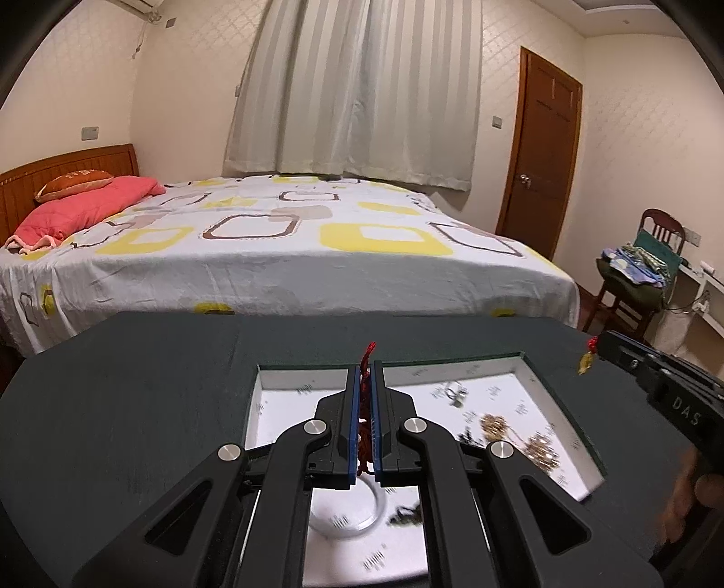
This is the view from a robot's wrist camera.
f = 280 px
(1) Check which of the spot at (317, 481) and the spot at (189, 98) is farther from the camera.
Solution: spot at (189, 98)
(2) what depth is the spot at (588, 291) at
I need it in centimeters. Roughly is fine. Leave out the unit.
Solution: 187
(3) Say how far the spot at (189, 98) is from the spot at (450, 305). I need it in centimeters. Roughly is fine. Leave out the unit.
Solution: 206
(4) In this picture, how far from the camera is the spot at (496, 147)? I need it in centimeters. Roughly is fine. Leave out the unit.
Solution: 168
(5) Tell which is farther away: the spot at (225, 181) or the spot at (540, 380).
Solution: spot at (225, 181)
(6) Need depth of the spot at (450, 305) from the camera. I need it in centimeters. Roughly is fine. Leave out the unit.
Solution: 50
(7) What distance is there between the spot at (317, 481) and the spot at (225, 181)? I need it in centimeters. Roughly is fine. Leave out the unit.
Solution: 175
